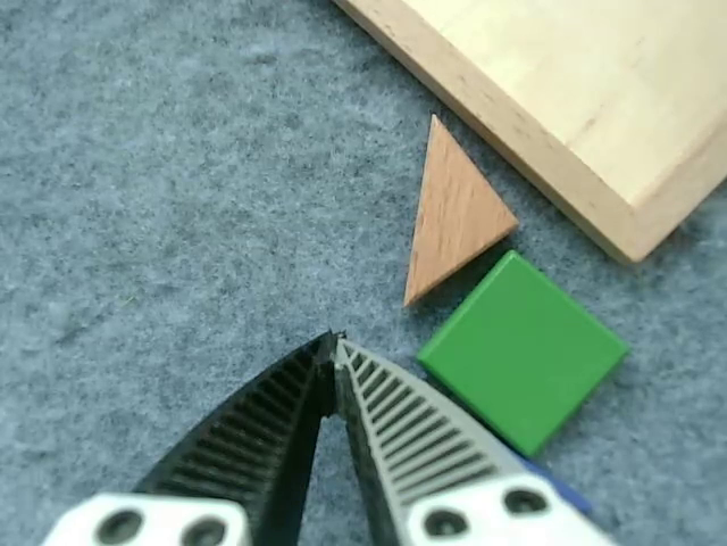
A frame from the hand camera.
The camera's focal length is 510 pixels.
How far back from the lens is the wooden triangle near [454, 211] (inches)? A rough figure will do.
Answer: It's 5 in away.
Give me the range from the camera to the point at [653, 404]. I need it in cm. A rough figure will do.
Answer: The depth is 12 cm.
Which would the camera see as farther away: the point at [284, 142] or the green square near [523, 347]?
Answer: The point at [284, 142] is further.
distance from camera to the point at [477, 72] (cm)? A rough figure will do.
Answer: 12 cm or so.
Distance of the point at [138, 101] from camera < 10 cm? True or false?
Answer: False
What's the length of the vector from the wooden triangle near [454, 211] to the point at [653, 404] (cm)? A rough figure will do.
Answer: They're about 7 cm apart.
